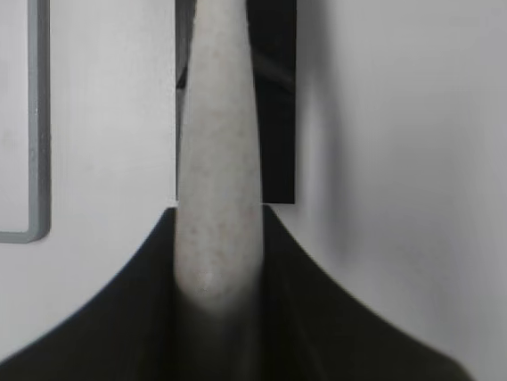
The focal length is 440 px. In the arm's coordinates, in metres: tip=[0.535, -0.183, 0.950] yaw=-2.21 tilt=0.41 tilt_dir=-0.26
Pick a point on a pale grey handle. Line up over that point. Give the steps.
Pale grey handle: pixel (215, 144)
Going straight down, the gripper lands at: (219, 242)
Gap right in the image: about 0.004 m
Gap up in the image: about 0.028 m
Image right, in the arm's axes = (cos(yaw), sin(yaw)) = (cos(-2.21), sin(-2.21)) = (-0.597, -0.803)
Image up, in the arm's axes = (-sin(yaw), cos(yaw)) = (0.803, -0.597)
Move = gap right * image right + gap up * image up = 0.004 * (-0.597, -0.803) + 0.028 * (0.803, -0.597) = (0.020, -0.020) m
Target = tip + move = (0.535, -0.183) + (0.020, -0.020) = (0.555, -0.203) m
Length of the move = sqrt(0.020^2 + (-0.020)^2) = 0.028 m
Lined up already (within 0.02 m)? 0.028 >= 0.02, so no
